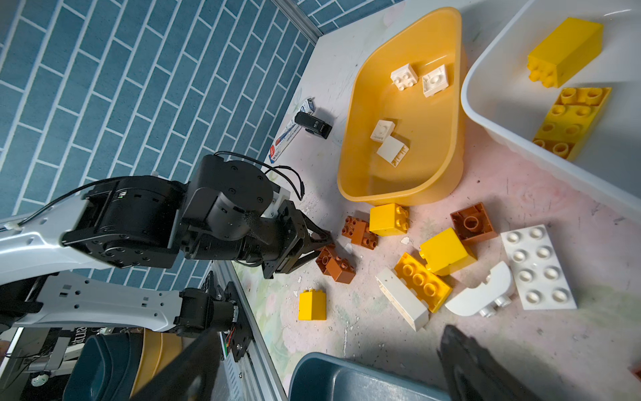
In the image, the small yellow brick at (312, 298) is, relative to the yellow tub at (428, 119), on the left.
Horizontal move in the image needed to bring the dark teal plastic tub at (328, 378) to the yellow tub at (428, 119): right.
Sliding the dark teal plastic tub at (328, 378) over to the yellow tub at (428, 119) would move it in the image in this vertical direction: up.
